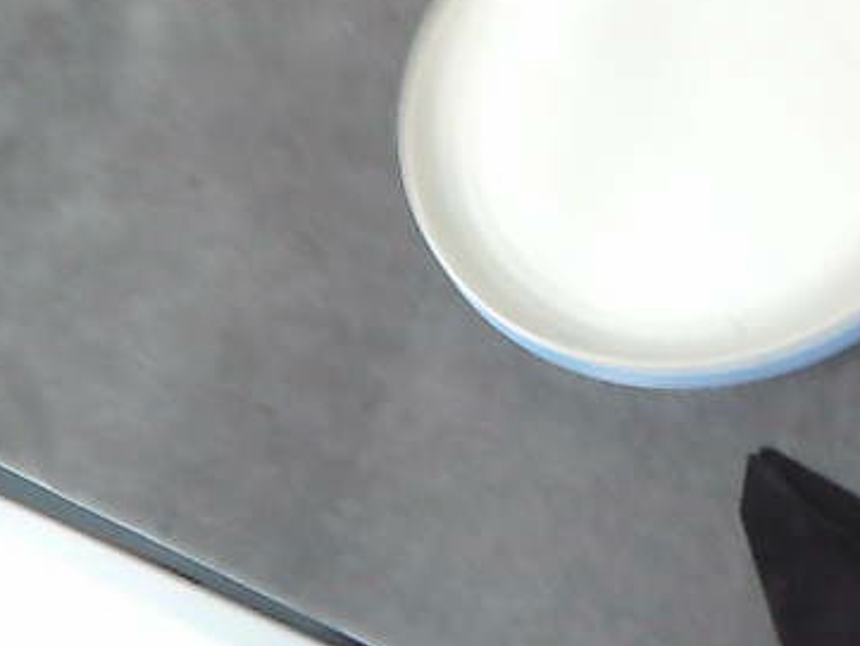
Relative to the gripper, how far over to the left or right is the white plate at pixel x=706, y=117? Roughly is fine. 5 inches right
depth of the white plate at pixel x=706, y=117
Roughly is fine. 15 inches
